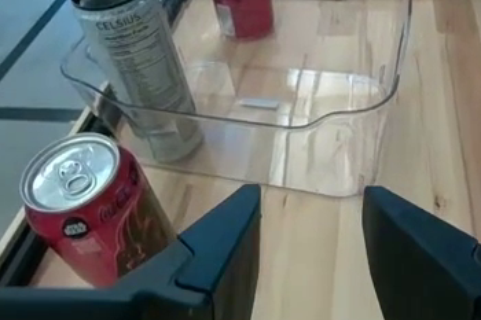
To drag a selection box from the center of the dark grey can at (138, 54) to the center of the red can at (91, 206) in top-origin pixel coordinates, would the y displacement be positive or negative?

Positive.

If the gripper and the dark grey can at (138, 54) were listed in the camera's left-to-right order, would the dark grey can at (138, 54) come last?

No.

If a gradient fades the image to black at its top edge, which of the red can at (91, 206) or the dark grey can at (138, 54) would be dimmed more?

The dark grey can.

